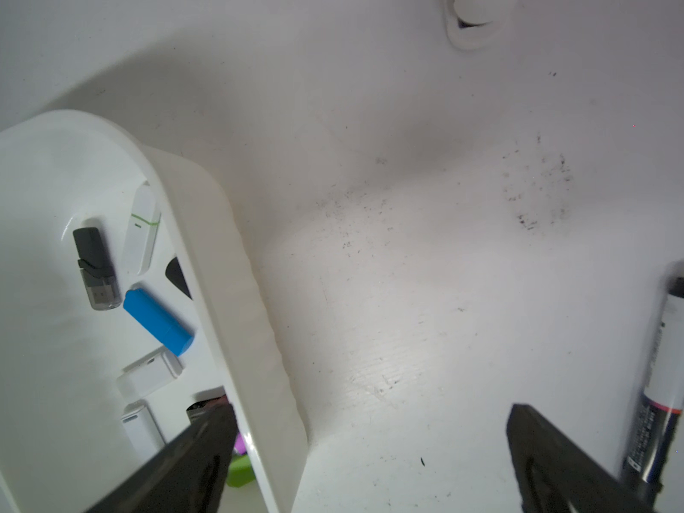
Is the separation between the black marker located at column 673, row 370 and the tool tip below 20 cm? Yes
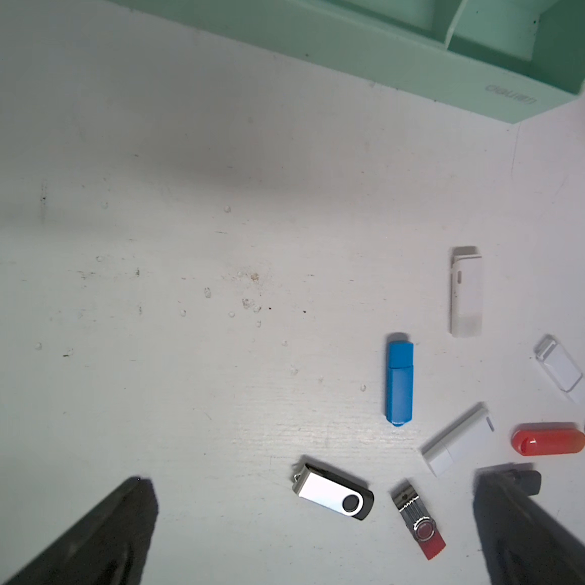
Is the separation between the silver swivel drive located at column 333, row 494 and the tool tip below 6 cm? No
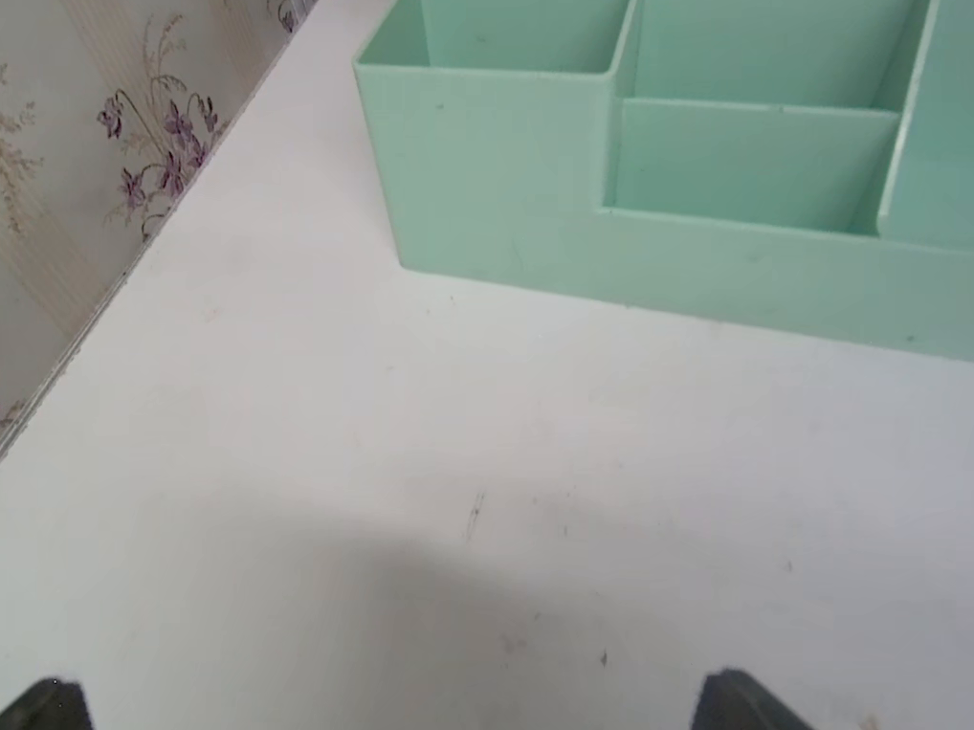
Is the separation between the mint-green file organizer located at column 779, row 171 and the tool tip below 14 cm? No
